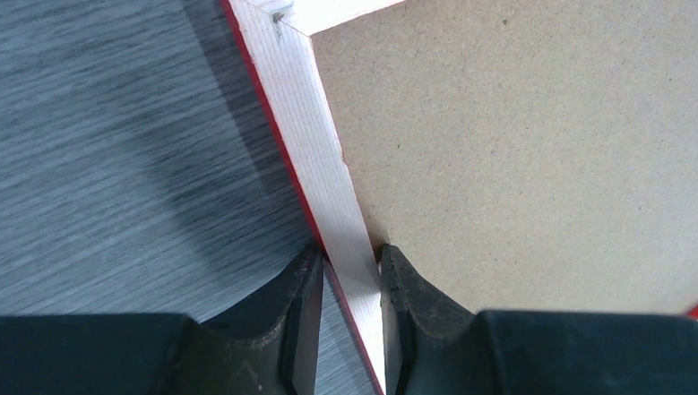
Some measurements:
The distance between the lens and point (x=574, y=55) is 0.149 metres.
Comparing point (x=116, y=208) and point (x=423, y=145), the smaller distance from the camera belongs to point (x=116, y=208).
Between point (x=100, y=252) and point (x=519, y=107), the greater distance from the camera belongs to point (x=519, y=107).
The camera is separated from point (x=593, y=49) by 0.151 metres.
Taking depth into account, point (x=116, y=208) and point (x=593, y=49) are 0.180 metres apart.
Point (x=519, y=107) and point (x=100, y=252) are 0.155 metres apart.
